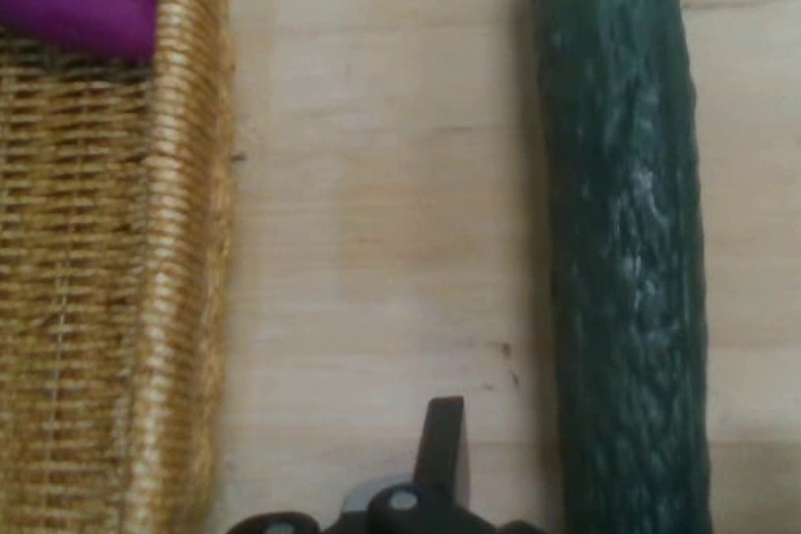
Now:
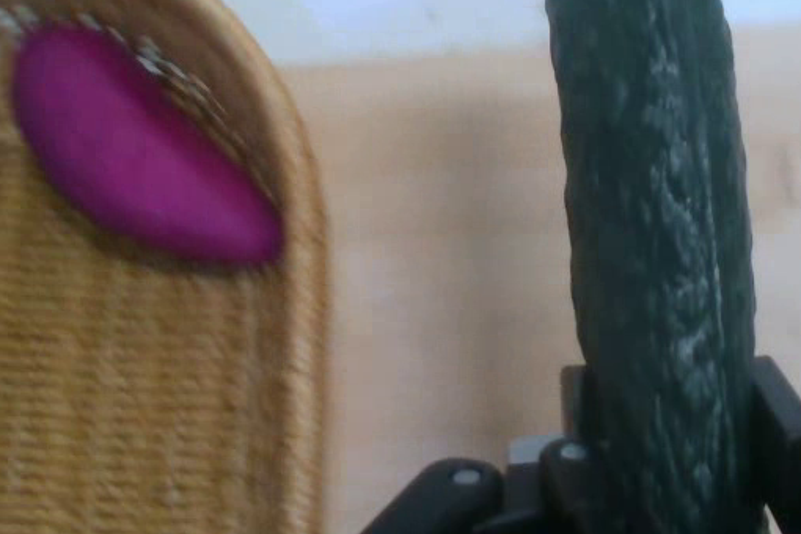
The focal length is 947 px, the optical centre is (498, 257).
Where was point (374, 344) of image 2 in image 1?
[301, 159]
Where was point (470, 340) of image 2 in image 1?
[413, 154]
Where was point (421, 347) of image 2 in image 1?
[356, 163]
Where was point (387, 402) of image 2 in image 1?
[315, 226]
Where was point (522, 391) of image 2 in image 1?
[473, 214]
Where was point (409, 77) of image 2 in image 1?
out of view
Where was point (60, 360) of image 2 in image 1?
out of view
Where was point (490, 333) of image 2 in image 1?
[438, 147]
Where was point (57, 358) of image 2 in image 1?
out of view
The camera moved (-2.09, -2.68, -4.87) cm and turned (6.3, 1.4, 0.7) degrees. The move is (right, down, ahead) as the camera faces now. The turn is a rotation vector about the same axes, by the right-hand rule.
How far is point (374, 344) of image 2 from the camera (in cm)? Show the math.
Same point in image 1: (301, 159)
Lens distortion: small
With the camera's turn undone = (301, 159) rotated by (-6.3, -1.4, -0.7) degrees = (277, 266)
Disparity in x = 277 - 374 = -97 px
Pixels from centre = 277 - 498 = -221 px
Depth = (focal length * move right - pixels from centre * move ahead) / disparity = (947 * (-2.09) - (-221) * (-4.87)) / (-97) = (-1979.23 - 1076.27) / (-97) = -3055.5 / (-97) = 31.5 cm
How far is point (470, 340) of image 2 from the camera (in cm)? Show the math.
Same point in image 1: (413, 154)
Lens distortion: small
With the camera's turn undone = (413, 154) rotated by (-6.3, -1.4, -0.7) degrees = (390, 260)
Disparity in x = 390 - 470 = -80 px
Pixels from centre = 390 - 498 = -108 px
Depth = (focal length * move right - pixels from centre * move ahead) / disparity = (947 * (-2.09) - (-108) * (-4.87)) / (-80) = (-1979.23 - 525.96) / (-80) = -2505.19 / (-80) = 31.3 cm
